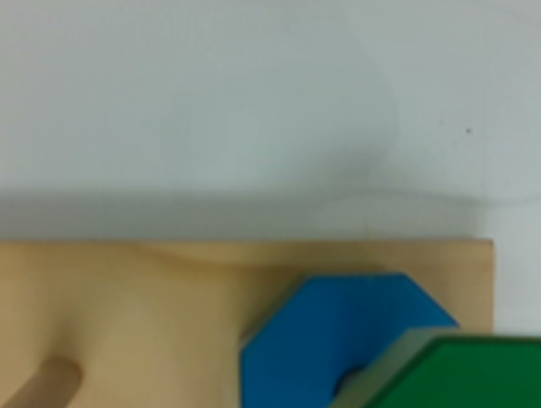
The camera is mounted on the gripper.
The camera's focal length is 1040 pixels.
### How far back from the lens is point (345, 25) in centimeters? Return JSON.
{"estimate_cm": 34.5}

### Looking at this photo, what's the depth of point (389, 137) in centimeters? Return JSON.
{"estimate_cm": 34.6}

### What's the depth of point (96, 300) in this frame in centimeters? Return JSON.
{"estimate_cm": 32.4}

